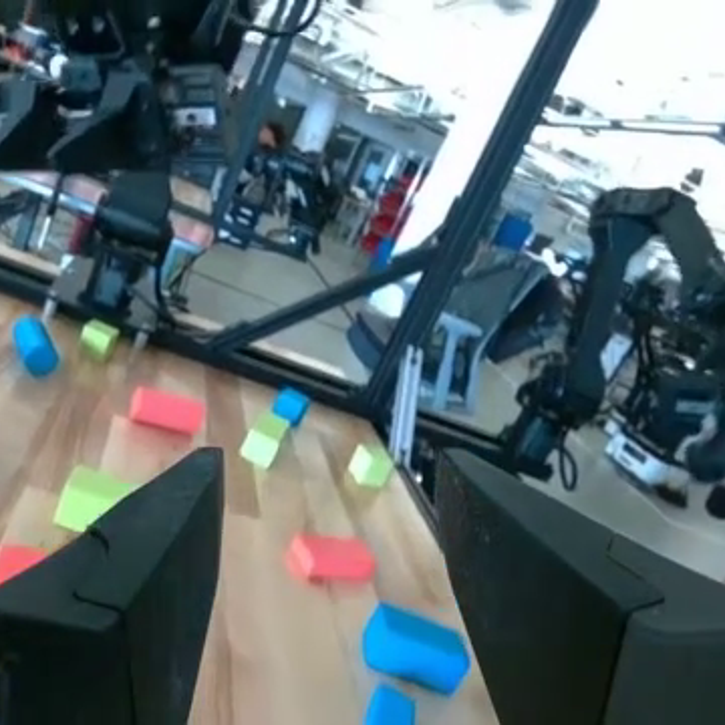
Input: To point the jaws dead-on at the yellow-green block at column 91, row 494, how much should they move horizontally and vertically in the gripper frame? Roughly is fine. Spell it out.
Output: left by five inches; down by six inches
Input: How far ahead, along the approach direction, is the yellow-green block at column 91, row 494 from the gripper fingers? Roughly is fine. Spell it out.
Output: ten inches
